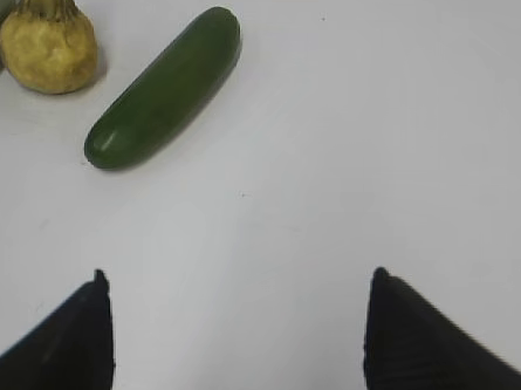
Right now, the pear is 33.7 cm from the gripper tips.
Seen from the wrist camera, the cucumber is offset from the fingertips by 4.9 cm to the left.
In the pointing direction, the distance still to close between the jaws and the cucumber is 30.5 cm.
